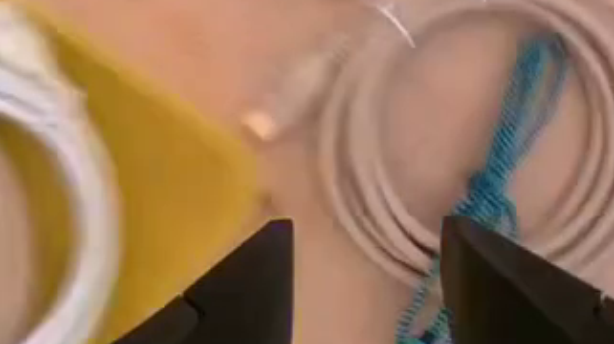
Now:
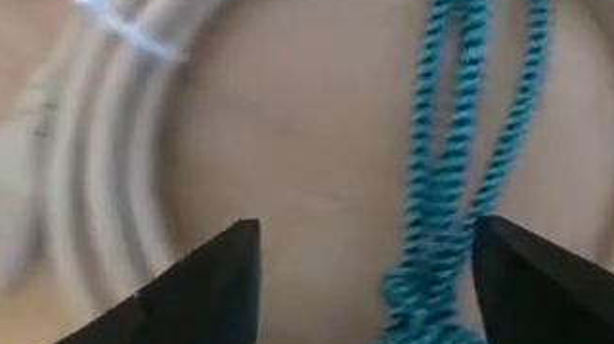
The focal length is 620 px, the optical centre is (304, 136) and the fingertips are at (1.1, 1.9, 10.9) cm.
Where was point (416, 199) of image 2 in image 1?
[494, 139]
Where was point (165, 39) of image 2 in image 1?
[414, 40]
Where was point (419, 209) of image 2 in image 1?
[494, 147]
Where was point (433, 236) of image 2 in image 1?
[500, 155]
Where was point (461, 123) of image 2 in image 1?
[520, 116]
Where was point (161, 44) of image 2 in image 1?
[412, 42]
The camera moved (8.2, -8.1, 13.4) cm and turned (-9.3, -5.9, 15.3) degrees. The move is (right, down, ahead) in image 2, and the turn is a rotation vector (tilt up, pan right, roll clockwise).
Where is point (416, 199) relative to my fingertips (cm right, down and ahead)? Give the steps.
In image 1: (494, 139)
Lens distortion: small
With the camera's turn undone = (494, 139) rotated by (9.3, 5.9, -15.3) degrees = (550, -26)
Disparity in y = -26 - 199 = -225 px
Pixels from centre = -26 - 136 = -162 px
Depth = (focal length * move down - pixels from centre * move ahead) / disparity = (620 * (-8.1) - (-162) * 13.4) / (-225) = (-5022 - (-2170.8)) / (-225) = -2851.2 / (-225) = 12.7 cm
Right of the camera = (x - centre x) * depth / focal length = (416 - 304) * 12.7 / 620 = 2.3 cm
Down from the camera = (y - centre y) * depth / focal length = (199 - 136) * 12.7 / 620 = 1.3 cm
From the fingertips = (right, down, depth) - fingertips = (2.3, 1.3, 12.7) - (1.1, 1.9, 10.9) = (1.2, -0.6, 1.8) cm
Between the fingers? no
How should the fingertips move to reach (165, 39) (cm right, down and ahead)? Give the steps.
In image 1: (414, 40)
Lens distortion: small
With the camera's turn undone = (414, 40) rotated by (9.3, 5.9, -15.3) degrees = (442, -106)
Disparity in x = 442 - 165 = 277 px
Pixels from centre = 442 - 304 = 138 px
Depth = (focal length * move right - pixels from centre * move ahead) / disparity = (620 * 8.2 - 138 * 13.4) / 277 = (5084 - 1849.2) / 277 = 3234.8 / 277 = 11.7 cm
Right of the camera = (x - centre x) * depth / focal length = (165 - 304) * 11.7 / 620 = -2.6 cm
Down from the camera = (y - centre y) * depth / focal length = (39 - 136) * 11.7 / 620 = -1.8 cm
From the fingertips = (right, down, depth) - fingertips = (-2.6, -1.8, 11.7) - (1.1, 1.9, 10.9) = (-3.7, -3.7, 0.8) cm
Between the fingers? no
